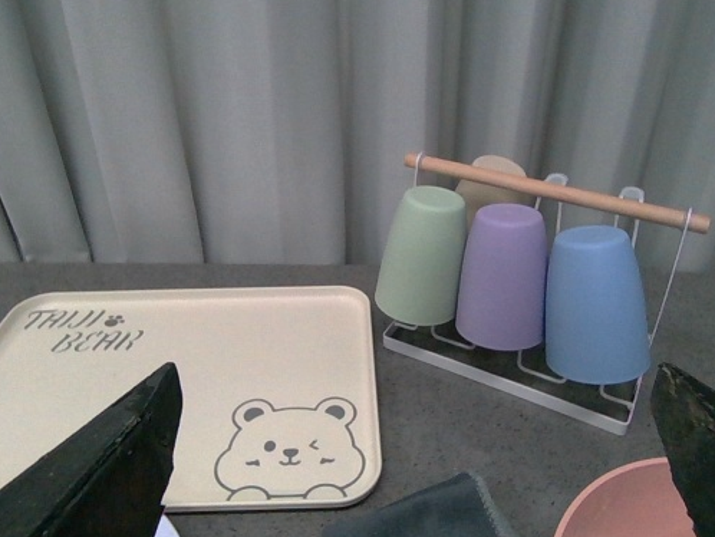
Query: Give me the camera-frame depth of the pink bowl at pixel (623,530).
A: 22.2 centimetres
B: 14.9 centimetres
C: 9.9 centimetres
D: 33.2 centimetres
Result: D
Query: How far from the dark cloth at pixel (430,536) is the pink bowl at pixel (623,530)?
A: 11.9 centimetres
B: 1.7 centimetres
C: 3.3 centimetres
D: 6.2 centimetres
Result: A
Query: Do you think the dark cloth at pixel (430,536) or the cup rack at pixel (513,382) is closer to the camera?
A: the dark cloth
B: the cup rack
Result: A
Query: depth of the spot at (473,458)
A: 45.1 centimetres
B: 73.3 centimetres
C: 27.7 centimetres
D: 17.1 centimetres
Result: A
